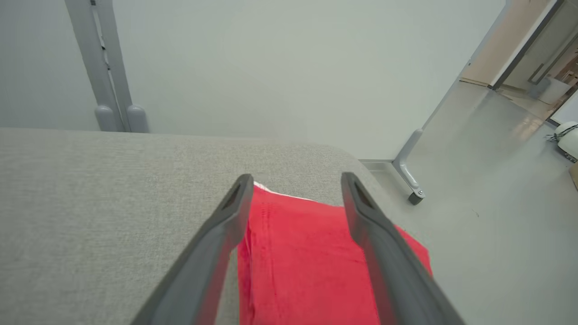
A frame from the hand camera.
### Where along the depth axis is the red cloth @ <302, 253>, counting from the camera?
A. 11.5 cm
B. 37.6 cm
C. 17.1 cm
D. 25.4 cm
C.

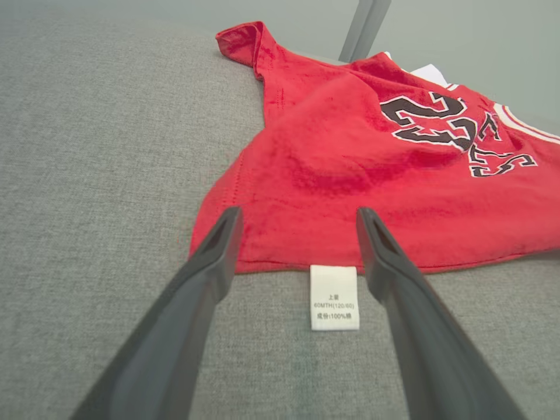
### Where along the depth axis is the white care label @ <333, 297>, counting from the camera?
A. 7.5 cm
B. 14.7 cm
B.

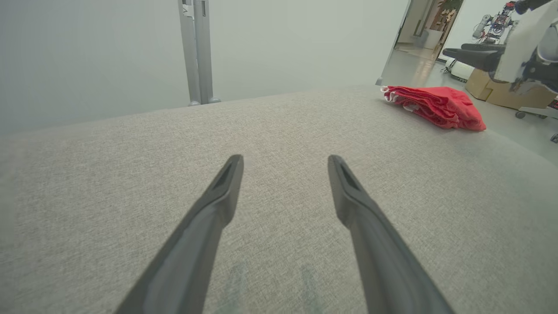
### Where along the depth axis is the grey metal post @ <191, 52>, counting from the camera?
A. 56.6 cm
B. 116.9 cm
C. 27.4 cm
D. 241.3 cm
A.

